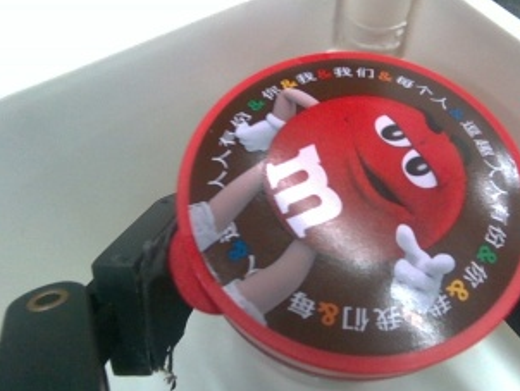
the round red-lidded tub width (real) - 5.6 cm
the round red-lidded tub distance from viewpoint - 5.5 cm
